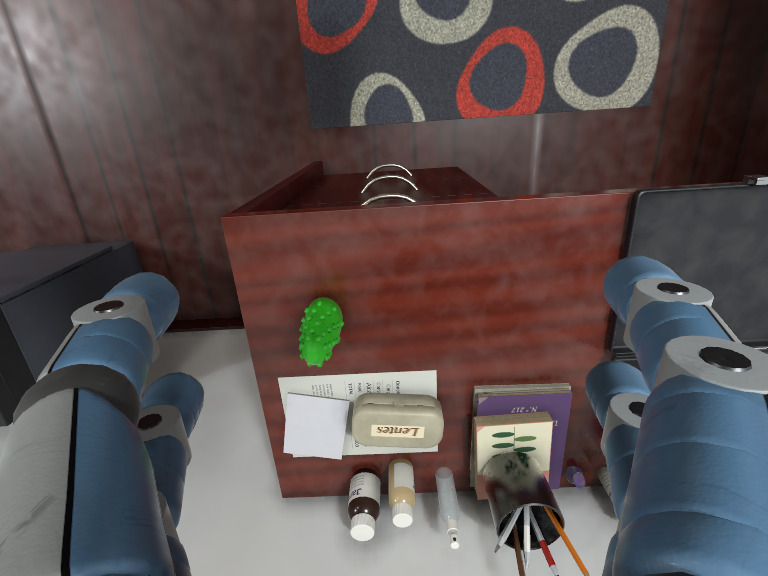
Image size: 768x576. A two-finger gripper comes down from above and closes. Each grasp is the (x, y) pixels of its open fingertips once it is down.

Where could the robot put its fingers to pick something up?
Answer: [[293, 330], [341, 345]]

